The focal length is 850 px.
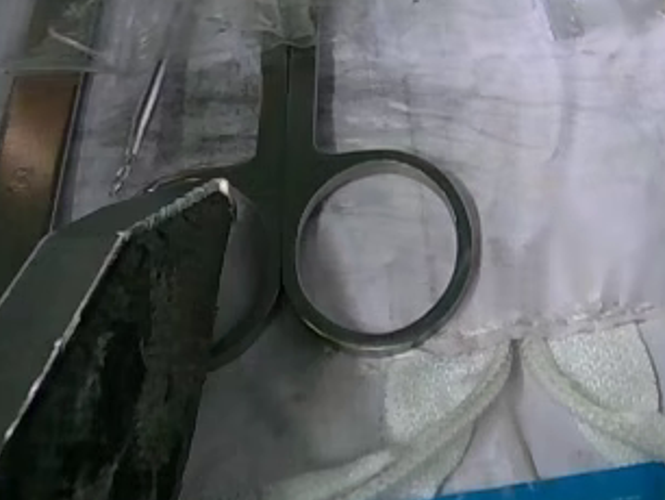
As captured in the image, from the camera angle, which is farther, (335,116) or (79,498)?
(335,116)

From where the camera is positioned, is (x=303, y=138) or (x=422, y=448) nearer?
(x=422, y=448)

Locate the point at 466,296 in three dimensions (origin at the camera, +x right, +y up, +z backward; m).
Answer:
(0.015, -0.005, -0.092)

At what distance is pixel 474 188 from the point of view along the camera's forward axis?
99mm

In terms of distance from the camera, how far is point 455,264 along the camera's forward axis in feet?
0.310

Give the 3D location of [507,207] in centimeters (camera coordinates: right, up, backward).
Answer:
(2.0, 0.5, -9.8)

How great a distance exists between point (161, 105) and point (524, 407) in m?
0.059

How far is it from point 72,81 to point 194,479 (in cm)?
5.6

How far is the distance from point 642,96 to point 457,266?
1.42 inches

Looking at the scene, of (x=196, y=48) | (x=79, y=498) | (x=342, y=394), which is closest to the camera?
(x=79, y=498)

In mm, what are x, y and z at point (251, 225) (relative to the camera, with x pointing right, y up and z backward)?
(-9, 3, -100)

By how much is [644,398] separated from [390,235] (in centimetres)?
3.3

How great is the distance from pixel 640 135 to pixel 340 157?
0.125 ft

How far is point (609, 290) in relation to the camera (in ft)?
0.303

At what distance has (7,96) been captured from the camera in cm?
11.4

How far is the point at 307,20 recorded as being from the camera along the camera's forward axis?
0.379 feet

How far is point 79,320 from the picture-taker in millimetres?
68

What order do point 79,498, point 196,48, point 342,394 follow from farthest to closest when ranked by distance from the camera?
1. point 196,48
2. point 342,394
3. point 79,498

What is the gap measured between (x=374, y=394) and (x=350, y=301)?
11 millimetres

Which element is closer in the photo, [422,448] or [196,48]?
[422,448]

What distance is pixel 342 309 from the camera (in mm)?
93

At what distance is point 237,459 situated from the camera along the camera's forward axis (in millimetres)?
85

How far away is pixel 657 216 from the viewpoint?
9.7cm
